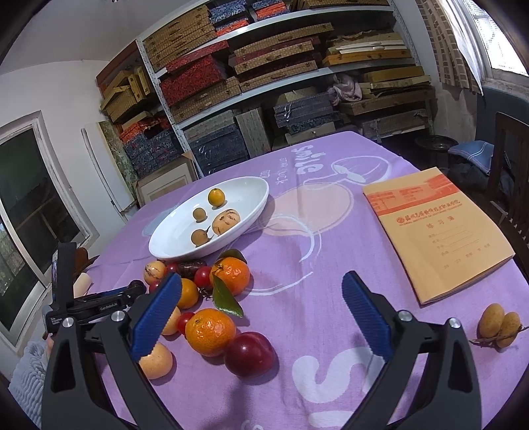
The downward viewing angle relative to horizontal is 29 deg.
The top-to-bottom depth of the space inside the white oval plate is 0.031 m.
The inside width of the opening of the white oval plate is 0.245 m.
